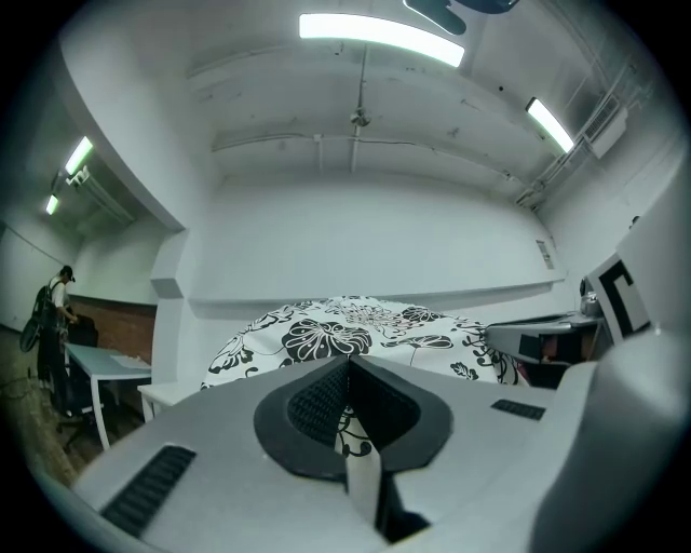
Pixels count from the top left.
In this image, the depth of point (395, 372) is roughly 7.9 centimeters.
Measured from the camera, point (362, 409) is 8.5 centimeters away.
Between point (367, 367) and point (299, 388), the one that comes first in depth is point (299, 388).
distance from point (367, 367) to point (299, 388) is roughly 3.9 centimeters
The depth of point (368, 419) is 7.9 centimeters.
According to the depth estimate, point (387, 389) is 6.7 centimeters from the camera.
